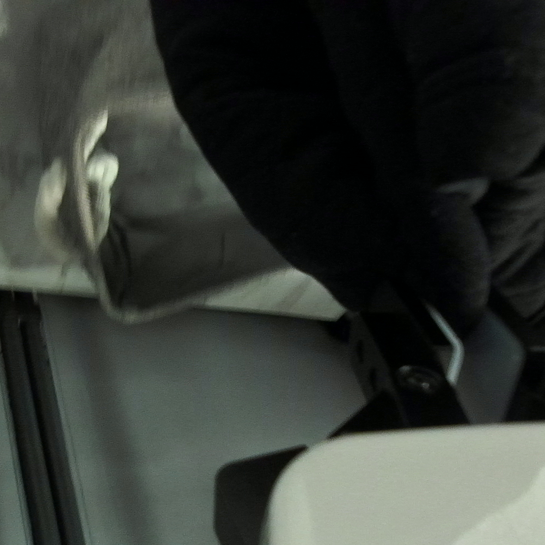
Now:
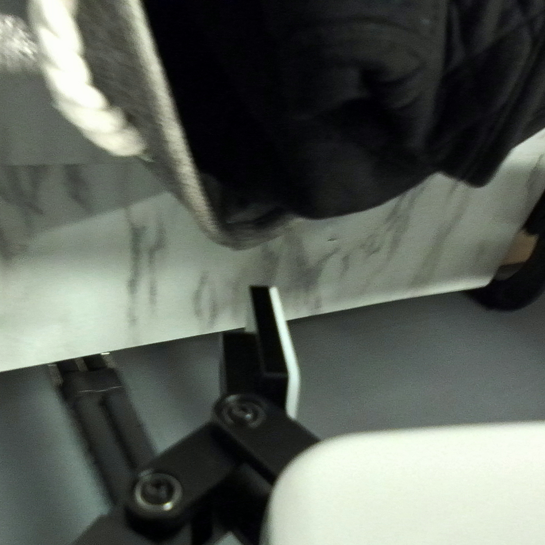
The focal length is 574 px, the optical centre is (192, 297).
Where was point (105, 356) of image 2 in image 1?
[34, 295]
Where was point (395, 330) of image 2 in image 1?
[253, 336]
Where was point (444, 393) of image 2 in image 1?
[268, 392]
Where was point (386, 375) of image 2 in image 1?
[233, 367]
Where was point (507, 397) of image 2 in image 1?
[310, 406]
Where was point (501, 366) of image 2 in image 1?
[316, 384]
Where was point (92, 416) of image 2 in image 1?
[11, 335]
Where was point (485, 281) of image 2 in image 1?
[335, 318]
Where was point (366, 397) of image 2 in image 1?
[213, 378]
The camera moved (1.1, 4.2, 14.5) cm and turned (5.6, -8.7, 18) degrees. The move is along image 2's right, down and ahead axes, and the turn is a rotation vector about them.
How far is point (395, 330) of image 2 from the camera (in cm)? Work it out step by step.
Match in image 1: (253, 336)
Lens distortion: small
With the camera's turn undone = (253, 336) rotated by (-5.6, 8.7, -18) degrees = (362, 358)
Disparity in x = 362 - 395 = -33 px
Pixels from centre = 362 - 192 = 170 px
Depth = (focal length · move right - pixels from centre · move ahead) / disparity = (574 · 1.1 - 170 · 14.5) / (-33) = (631.4 - 2465) / (-33) = -1833.6 / (-33) = 55.6 cm
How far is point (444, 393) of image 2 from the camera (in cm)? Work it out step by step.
Match in image 1: (268, 392)
Lens distortion: small
With the camera's turn undone = (268, 392) rotated by (-5.6, 8.7, -18) degrees = (397, 410)
Disparity in x = 397 - 444 = -47 px
Pixels from centre = 397 - 192 = 205 px
Depth = (focal length · move right - pixels from centre · move ahead) / disparity = (574 · 1.1 - 205 · 14.5) / (-47) = (631.4 - 2972.5) / (-47) = -2341.1 / (-47) = 49.8 cm
